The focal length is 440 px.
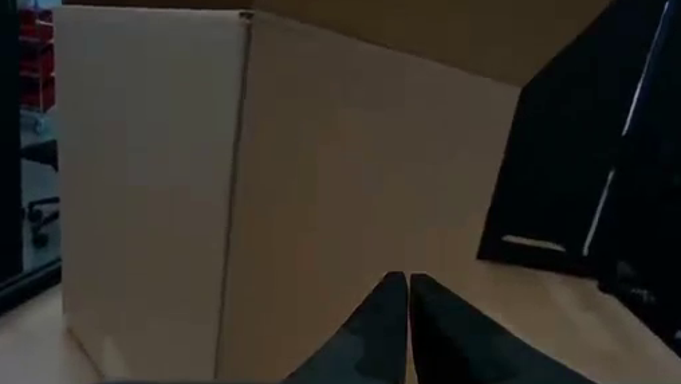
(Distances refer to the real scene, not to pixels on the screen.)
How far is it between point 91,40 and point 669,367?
2.104 ft

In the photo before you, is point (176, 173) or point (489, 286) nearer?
point (176, 173)

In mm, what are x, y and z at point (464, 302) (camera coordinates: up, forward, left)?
(-22, 84, -25)

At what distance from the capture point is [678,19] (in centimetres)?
65.2

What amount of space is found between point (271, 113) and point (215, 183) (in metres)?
0.042

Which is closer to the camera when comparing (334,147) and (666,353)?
(334,147)

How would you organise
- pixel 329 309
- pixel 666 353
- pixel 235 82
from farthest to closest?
pixel 666 353
pixel 329 309
pixel 235 82

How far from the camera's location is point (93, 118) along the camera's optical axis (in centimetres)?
29.8

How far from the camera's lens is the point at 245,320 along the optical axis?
0.734 feet

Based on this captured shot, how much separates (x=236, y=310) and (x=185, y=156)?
81 millimetres

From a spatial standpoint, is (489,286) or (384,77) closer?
(384,77)

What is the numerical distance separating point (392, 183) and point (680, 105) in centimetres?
65.3

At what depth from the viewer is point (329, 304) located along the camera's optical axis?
254mm

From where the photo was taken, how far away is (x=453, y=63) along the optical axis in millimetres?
254

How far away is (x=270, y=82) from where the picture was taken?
0.195 m

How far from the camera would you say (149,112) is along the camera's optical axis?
24.0 cm

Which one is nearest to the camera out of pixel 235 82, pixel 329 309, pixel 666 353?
pixel 235 82

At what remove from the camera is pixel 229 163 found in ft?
0.647

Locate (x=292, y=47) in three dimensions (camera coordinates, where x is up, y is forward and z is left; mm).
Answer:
(64, 197, 21)

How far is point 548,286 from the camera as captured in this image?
0.640m

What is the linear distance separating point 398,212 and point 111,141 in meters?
0.185

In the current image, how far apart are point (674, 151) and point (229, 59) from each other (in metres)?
0.742

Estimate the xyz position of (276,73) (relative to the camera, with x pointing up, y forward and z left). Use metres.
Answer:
(0.052, 0.196, 0.028)
